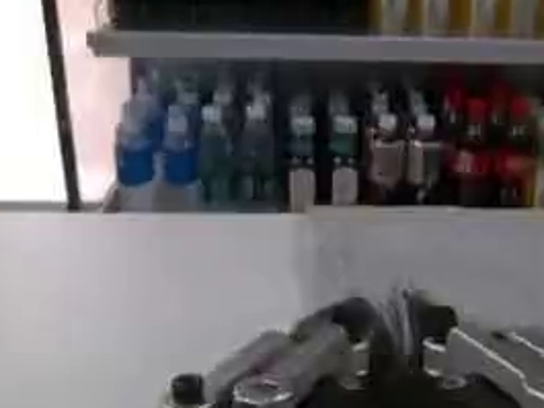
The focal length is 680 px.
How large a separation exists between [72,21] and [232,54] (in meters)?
0.606

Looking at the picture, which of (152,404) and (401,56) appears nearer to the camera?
(152,404)

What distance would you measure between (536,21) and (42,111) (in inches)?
51.28

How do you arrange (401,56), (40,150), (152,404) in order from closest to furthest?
(152,404), (401,56), (40,150)

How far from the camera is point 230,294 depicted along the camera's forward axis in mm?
313

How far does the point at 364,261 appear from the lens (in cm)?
33.5

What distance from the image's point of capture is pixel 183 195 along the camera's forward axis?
1.200m

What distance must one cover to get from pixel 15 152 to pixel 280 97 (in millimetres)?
940

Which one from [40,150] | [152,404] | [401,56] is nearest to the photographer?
[152,404]

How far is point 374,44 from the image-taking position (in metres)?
1.057

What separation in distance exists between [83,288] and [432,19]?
889mm

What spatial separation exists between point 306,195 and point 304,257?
2.789 feet

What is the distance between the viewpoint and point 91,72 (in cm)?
152.5

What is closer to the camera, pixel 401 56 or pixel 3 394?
pixel 3 394

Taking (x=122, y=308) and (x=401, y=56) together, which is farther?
(x=401, y=56)

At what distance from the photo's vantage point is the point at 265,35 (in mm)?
1052

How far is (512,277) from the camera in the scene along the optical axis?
0.318m

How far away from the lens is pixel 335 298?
12.09 inches

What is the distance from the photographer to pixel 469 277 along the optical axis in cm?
31.9

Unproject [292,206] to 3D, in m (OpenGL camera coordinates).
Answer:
(0.039, -0.002, -1.196)

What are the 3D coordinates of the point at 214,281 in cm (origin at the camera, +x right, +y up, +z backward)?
(-2.5, -3.5, -32.2)

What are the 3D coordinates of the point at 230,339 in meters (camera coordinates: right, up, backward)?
(-0.016, -0.054, -0.283)

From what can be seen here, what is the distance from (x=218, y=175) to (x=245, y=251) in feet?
2.765
